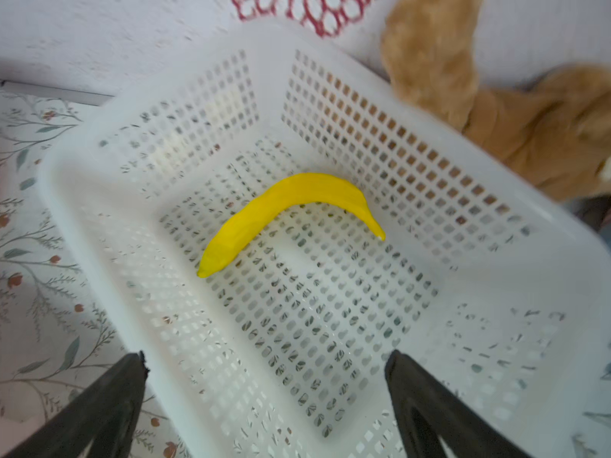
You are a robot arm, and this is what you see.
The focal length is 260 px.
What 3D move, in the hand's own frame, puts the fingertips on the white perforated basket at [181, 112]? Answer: Go 8.8cm left, 6.7cm up and 21.0cm forward.
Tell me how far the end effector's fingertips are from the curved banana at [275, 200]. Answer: Estimated at 19.9cm.
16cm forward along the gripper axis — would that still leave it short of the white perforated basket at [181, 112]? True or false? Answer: true
